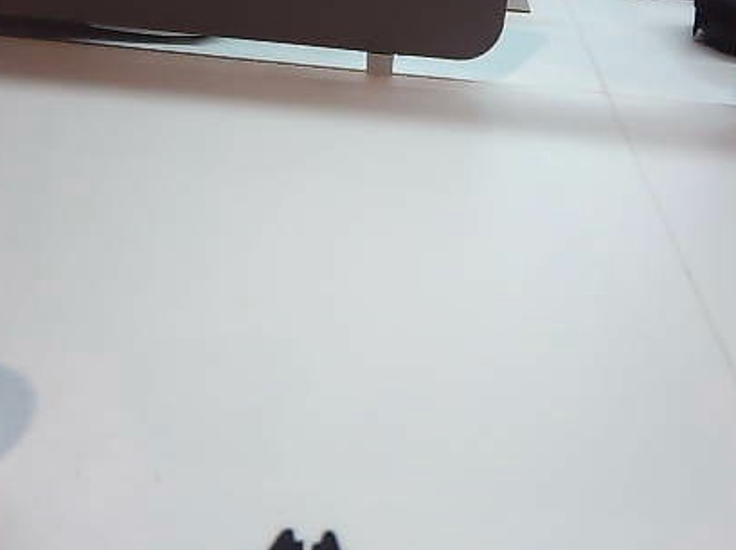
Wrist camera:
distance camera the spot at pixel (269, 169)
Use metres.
Roughly 0.535 m.
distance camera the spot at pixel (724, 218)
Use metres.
Roughly 0.516 m.
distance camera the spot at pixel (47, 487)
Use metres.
Roughly 0.298 m.
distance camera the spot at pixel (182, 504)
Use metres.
Roughly 0.295 m.
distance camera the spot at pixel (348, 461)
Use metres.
Roughly 0.318 m.
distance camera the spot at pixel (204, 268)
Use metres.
Roughly 0.427 m.
